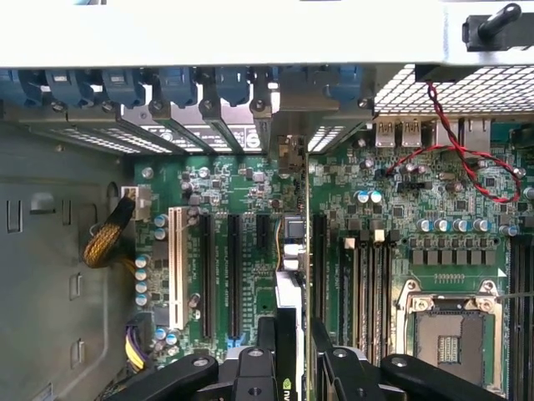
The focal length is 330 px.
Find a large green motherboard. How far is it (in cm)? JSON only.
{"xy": [410, 259], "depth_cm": 23.7}
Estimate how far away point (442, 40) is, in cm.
8.7
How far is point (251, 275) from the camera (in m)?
0.24
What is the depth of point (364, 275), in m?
0.24
